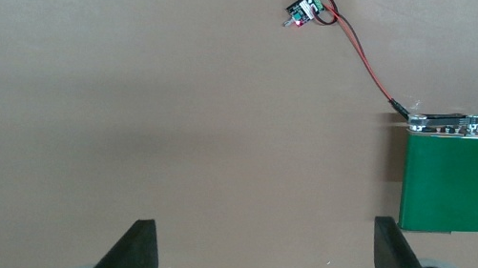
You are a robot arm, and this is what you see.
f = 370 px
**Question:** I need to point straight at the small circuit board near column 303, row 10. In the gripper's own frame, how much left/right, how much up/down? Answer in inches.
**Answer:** 1.1 inches to the right, 5.6 inches up.

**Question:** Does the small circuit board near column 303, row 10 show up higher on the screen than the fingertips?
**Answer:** Yes.

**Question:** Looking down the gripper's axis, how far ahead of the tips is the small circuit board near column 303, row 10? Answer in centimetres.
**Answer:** 41.6 centimetres.

